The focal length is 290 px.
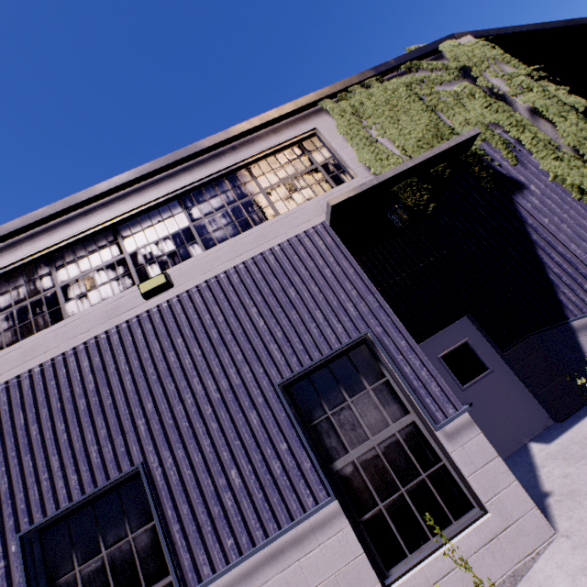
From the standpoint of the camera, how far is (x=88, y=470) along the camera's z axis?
378cm

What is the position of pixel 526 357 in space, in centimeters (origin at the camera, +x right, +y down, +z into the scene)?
(476, 130, 599)

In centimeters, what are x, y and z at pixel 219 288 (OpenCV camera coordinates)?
(-117, -8, 466)

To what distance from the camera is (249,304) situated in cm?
453

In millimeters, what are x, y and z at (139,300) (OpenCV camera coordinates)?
(-2429, 109, 4641)

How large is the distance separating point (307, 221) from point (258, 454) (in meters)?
3.62

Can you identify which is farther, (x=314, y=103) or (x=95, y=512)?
(x=314, y=103)

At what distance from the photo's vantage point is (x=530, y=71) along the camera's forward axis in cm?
588

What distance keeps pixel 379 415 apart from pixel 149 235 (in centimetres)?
480

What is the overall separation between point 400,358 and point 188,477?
319cm

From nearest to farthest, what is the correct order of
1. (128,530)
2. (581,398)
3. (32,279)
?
(128,530) → (32,279) → (581,398)

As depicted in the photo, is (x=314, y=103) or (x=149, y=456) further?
(x=314, y=103)

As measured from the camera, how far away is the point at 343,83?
6.14 meters

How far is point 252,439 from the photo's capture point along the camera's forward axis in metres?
3.83

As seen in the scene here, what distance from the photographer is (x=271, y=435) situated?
384 centimetres

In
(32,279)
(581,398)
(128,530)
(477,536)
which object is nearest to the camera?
(477,536)

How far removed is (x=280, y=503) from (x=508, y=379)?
524 cm

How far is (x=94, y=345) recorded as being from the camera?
4398mm

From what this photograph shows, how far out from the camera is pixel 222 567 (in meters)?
3.35

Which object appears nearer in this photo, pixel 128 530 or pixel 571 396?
pixel 128 530

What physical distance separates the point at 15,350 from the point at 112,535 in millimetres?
2990

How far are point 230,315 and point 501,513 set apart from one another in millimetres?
4193

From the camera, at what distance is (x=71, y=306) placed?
481cm
